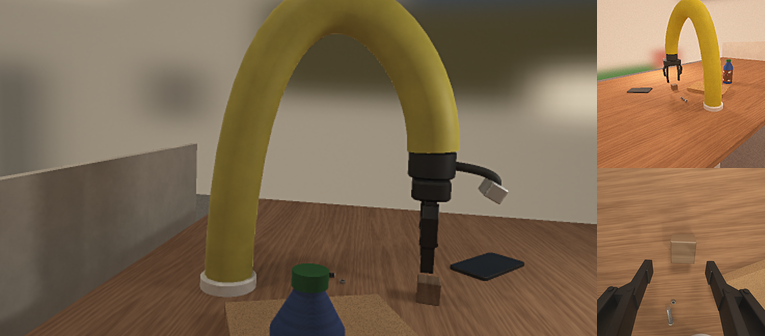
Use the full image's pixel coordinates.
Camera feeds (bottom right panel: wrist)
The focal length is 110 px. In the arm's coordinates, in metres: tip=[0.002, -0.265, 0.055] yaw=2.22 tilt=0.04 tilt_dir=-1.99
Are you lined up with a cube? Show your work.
Cube: pixel (683, 248)
Going straight down, the gripper lands at: (679, 257)
Gap right in the picture: about 0.005 m
Gap up in the picture: about 0.014 m
Picture right, in the arm's axes = (cos(yaw), sin(yaw)) = (cos(2.22), sin(2.22)) = (-0.605, 0.797)
Picture up, in the arm's axes = (-sin(yaw), cos(yaw)) = (-0.797, -0.605)
Move = gap right * picture right + gap up * picture up = 0.005 * (-0.605, 0.797) + 0.014 * (-0.797, -0.605) = (-0.014, -0.004) m
Goal = tip + move = (0.002, -0.265) + (-0.014, -0.004) = (-0.012, -0.269) m
Distance to move = sqrt((-0.014)^2 + (-0.004)^2) = 0.015 m
Lined up (within 0.02 m)? 0.015 < 0.02, so yes
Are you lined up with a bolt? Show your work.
Bolt: pixel (669, 315)
Going straight down, the gripper lands at: (679, 257)
Gap right in the picture: about -0.020 m
Gap up in the picture: about -0.165 m
Picture right, in the arm's axes = (cos(yaw), sin(yaw)) = (cos(2.22), sin(2.22)) = (-0.605, 0.797)
Picture up, in the arm's axes = (-sin(yaw), cos(yaw)) = (-0.797, -0.605)
Move = gap right * picture right + gap up * picture up = -0.020 * (-0.605, 0.797) + (-0.165) * (-0.797, -0.605) = (0.144, 0.084) m
Goal = tip + move = (0.002, -0.265) + (0.144, 0.084) = (0.146, -0.181) m
Distance to move = sqrt(0.144^2 + 0.084^2) = 0.167 m
Lined up (within 0.02 m)? 0.167 >= 0.02, so no
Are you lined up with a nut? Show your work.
Nut: pixel (673, 302)
Going straight down, the gripper lands at: (679, 257)
Gap right in the picture: about -0.013 m
Gap up in the picture: about -0.136 m
Picture right, in the arm's axes = (cos(yaw), sin(yaw)) = (cos(2.22), sin(2.22)) = (-0.605, 0.797)
Picture up, in the arm's axes = (-sin(yaw), cos(yaw)) = (-0.797, -0.605)
Move = gap right * picture right + gap up * picture up = -0.013 * (-0.605, 0.797) + (-0.136) * (-0.797, -0.605) = (0.116, 0.072) m
Goal = tip + move = (0.002, -0.265) + (0.116, 0.072) = (0.118, -0.193) m
Distance to move = sqrt(0.116^2 + 0.072^2) = 0.137 m
Lined up (within 0.02 m)? 0.137 >= 0.02, so no
